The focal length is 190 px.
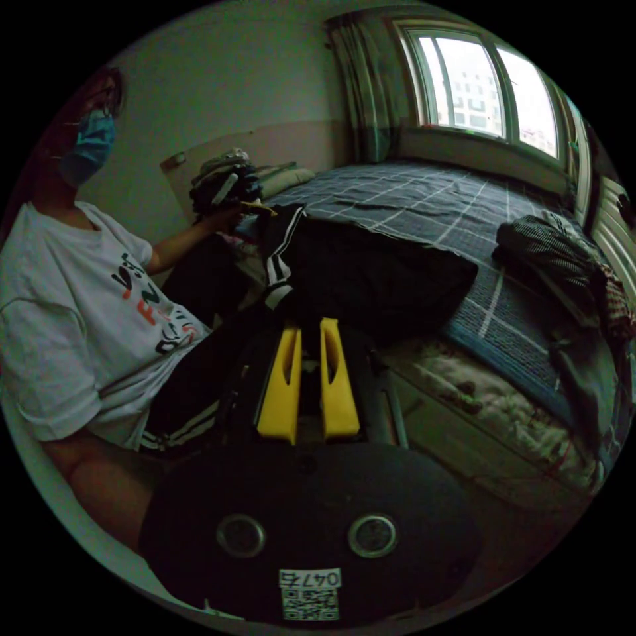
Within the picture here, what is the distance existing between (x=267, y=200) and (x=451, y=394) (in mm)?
1551

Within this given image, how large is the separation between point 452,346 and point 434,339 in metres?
0.034

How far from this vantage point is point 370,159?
1609 mm

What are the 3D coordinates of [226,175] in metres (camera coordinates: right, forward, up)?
(-0.530, 0.840, 0.876)

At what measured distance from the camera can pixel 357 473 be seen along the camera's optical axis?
0.043 meters

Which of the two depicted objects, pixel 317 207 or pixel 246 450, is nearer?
pixel 246 450

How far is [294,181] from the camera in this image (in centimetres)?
129.6

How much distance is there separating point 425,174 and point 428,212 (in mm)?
938

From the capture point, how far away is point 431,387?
0.249 meters

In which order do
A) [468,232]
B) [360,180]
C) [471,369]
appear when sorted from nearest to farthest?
[471,369] → [468,232] → [360,180]

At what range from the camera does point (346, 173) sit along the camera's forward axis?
52.85 inches

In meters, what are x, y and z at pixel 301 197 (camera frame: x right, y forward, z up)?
(-0.092, 1.029, 0.782)

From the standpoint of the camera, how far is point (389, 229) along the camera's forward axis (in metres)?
0.544

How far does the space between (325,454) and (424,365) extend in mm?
282

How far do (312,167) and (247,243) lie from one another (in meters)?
1.748

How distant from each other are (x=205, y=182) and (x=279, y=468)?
54.14 inches

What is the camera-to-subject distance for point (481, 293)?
0.313 meters

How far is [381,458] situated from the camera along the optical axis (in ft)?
0.150

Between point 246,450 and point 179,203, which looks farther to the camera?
point 179,203

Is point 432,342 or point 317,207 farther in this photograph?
point 317,207

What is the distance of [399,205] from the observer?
2.214 ft

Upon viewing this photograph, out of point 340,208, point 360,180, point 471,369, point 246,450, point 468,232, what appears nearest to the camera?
point 246,450

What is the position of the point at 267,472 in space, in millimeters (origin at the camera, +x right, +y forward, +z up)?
(-14, 43, -44)
